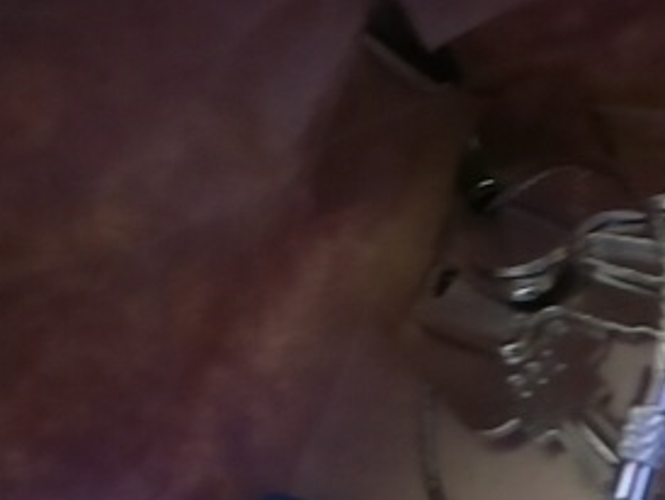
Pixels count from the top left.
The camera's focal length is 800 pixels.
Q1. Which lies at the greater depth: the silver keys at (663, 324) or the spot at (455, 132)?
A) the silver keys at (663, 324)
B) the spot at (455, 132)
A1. B)

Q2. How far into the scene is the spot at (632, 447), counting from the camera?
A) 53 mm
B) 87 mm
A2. B)

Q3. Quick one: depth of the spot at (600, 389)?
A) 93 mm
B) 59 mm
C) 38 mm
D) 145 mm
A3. A)

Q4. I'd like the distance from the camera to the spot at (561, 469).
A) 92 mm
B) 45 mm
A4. A)

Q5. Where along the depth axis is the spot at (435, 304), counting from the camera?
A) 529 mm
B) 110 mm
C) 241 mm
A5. B)

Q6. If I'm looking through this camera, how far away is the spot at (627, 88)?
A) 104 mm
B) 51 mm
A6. A)

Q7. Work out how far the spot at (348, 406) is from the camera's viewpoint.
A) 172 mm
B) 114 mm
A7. B)

